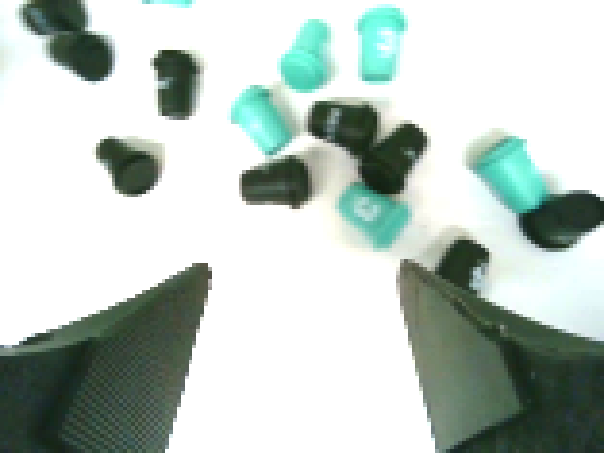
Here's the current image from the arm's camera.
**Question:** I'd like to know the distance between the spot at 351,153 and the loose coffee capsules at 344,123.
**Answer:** Best guess: 2.2 centimeters.

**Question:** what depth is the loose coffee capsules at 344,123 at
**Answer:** Roughly 24.1 centimeters.

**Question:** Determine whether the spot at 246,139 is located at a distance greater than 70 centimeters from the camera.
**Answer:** no

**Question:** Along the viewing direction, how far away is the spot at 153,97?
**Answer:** 29.5 centimeters from the camera.

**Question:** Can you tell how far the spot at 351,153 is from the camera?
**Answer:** I'd say 25.4 centimeters.

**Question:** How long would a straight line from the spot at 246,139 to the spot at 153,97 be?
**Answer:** I get 8.7 centimeters.

